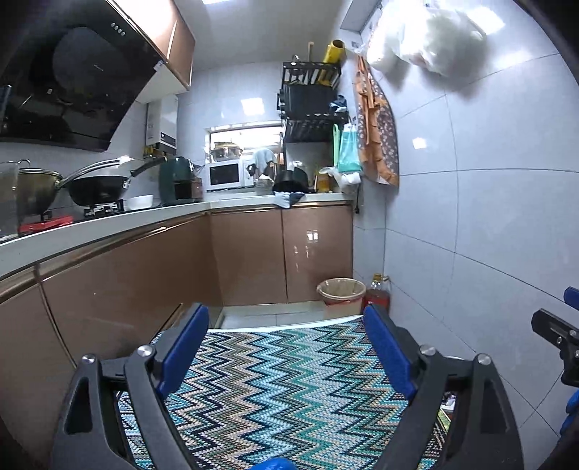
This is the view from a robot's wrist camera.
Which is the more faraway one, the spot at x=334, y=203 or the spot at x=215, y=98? the spot at x=215, y=98
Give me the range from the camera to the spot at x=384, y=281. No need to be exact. 119 centimeters
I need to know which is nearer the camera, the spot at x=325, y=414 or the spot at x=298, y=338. the spot at x=325, y=414
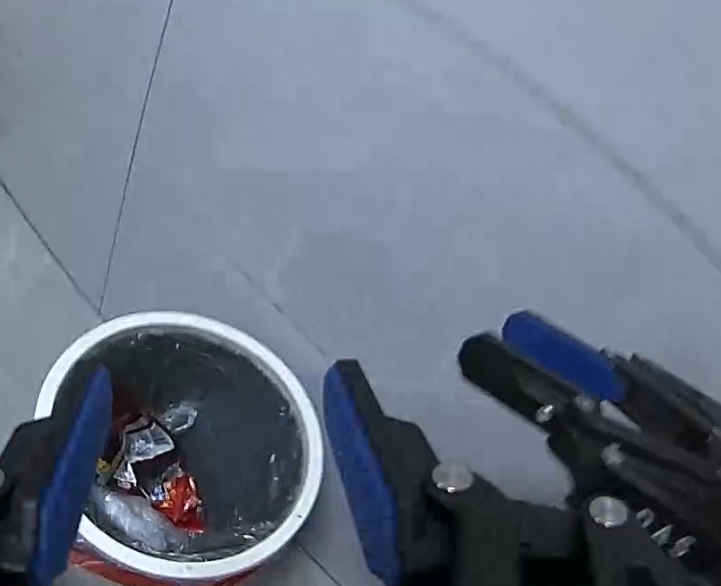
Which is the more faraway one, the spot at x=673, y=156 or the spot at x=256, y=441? the spot at x=256, y=441
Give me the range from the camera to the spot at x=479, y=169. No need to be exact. 34 centimeters
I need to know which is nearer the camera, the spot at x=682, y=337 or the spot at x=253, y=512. the spot at x=682, y=337
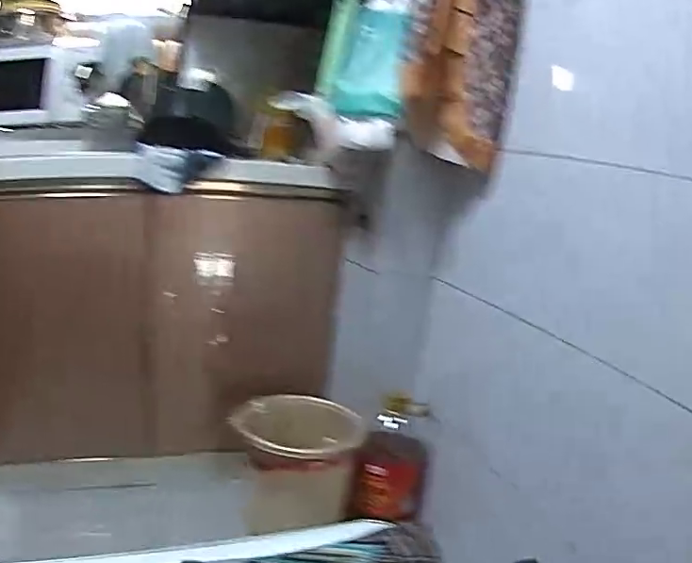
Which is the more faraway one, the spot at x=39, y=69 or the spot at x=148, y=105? the spot at x=39, y=69
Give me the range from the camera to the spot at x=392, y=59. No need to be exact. 110 centimeters
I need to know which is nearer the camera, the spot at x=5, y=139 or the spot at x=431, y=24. the spot at x=431, y=24
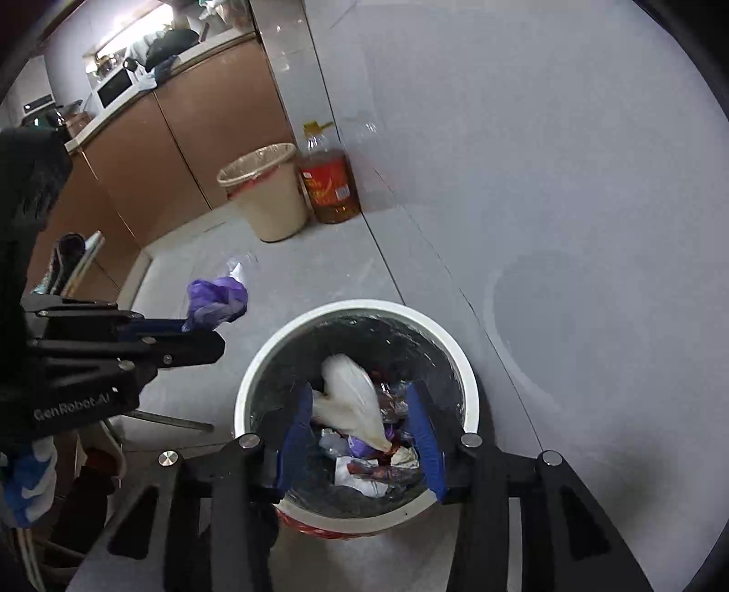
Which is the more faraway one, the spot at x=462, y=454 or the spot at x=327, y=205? the spot at x=327, y=205
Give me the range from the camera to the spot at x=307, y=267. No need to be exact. 81 centimeters
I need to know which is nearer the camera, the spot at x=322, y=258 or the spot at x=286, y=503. the spot at x=286, y=503
